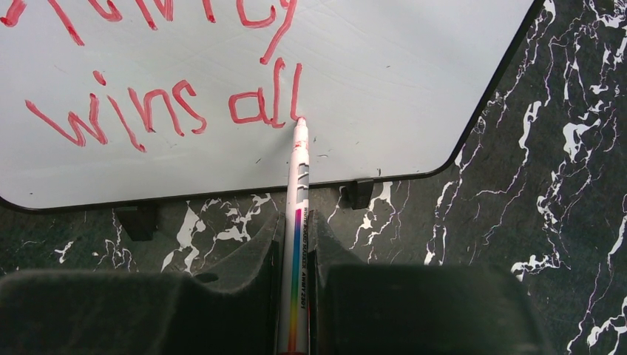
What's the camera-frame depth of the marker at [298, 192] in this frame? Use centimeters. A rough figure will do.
14
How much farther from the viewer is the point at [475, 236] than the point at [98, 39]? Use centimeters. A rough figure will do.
16
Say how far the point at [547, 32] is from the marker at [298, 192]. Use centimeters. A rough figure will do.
34
